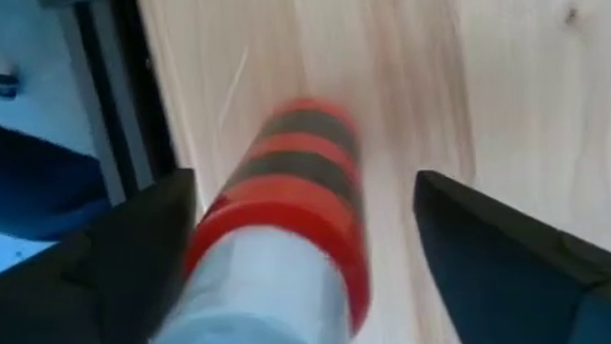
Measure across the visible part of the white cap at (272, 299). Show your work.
Actual size ≈ 2.4 cm
Edge pixels: (180, 299), (345, 299)
Size in the image = 345 − 180 = 165 px
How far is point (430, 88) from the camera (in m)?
0.140
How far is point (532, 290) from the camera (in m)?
0.067
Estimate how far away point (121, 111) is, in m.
0.159
